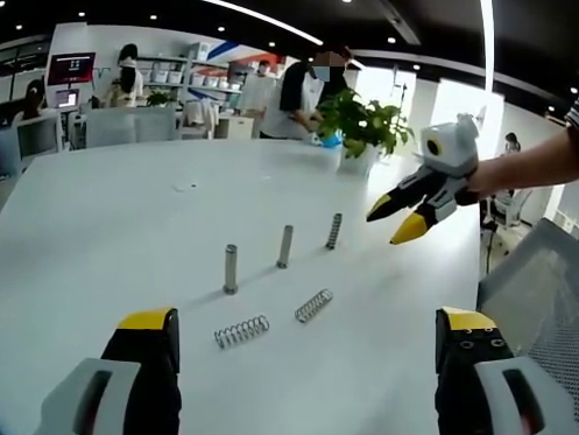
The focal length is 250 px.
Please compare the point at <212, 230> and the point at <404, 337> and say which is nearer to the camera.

the point at <404, 337>

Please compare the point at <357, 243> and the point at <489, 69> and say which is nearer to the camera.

the point at <357, 243>

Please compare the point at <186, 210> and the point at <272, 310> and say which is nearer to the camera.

the point at <272, 310>

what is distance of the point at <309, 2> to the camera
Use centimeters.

271.9 cm

